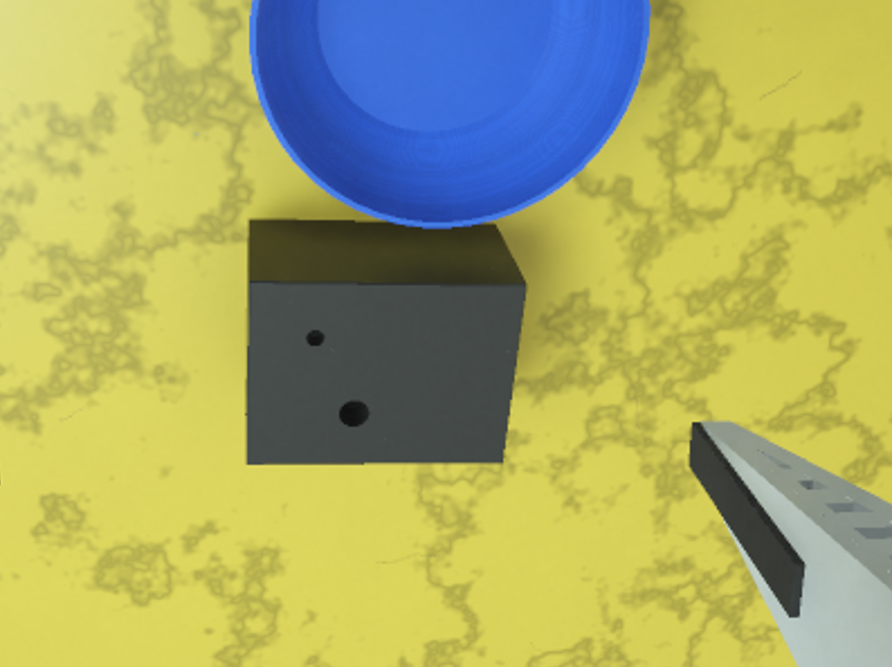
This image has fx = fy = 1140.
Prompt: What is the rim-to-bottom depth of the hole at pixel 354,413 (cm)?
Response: 1.0 centimetres

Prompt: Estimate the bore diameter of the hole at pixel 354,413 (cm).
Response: 0.9 centimetres

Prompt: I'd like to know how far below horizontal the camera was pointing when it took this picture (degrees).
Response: 61°

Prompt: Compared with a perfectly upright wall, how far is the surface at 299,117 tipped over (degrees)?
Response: 31°

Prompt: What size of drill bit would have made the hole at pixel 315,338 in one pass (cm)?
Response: 0.5 centimetres

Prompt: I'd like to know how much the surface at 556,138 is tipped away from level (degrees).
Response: 58°

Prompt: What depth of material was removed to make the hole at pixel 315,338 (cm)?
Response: 0.6 centimetres

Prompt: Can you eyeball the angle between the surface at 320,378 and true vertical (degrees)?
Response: 90°

